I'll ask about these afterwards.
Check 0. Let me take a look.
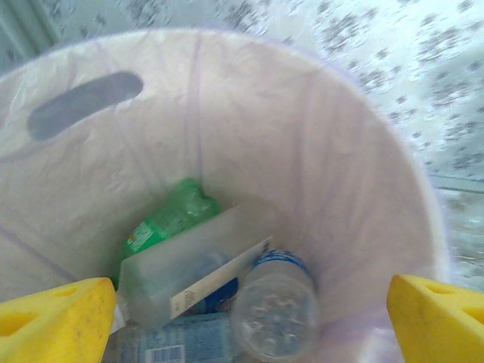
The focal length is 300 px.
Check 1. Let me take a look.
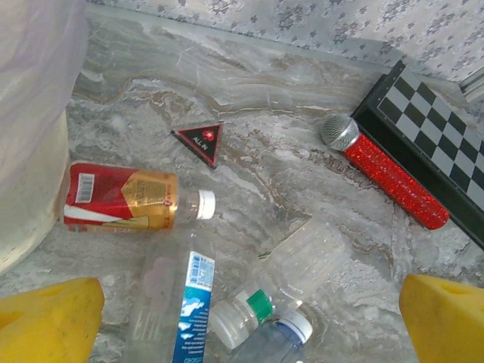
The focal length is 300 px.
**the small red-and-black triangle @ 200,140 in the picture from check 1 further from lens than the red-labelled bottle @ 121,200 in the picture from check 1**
Yes.

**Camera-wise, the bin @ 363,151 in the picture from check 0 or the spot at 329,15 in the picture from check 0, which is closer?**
the bin @ 363,151 in the picture from check 0

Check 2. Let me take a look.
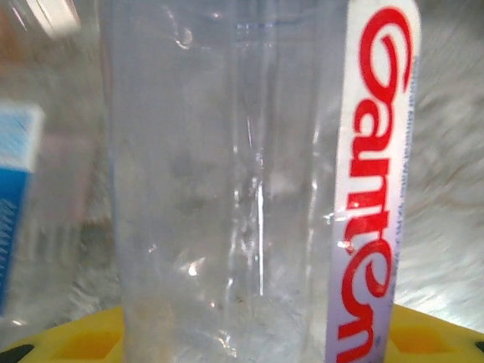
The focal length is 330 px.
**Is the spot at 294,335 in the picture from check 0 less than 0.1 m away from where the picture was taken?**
No.

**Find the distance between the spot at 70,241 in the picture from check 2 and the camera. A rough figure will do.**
Close to 0.19 m.

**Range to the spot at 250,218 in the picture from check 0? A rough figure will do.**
The spot at 250,218 in the picture from check 0 sits about 0.32 m away.

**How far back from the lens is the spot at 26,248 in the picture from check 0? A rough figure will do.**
Looks like 0.22 m.

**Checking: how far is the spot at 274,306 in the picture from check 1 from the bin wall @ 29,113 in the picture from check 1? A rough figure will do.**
The distance is about 0.24 m.

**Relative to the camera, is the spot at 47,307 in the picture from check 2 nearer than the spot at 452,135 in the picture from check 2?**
Yes.

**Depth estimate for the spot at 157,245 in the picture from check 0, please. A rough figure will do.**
That's 0.28 m.

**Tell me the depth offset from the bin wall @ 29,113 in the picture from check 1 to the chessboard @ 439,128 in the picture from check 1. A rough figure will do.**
It's 0.40 m farther away.

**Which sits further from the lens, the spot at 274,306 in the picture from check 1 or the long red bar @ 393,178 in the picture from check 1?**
The long red bar @ 393,178 in the picture from check 1 is further.

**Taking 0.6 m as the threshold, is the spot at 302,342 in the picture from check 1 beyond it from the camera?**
No.

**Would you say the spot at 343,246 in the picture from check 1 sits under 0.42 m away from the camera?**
Yes.

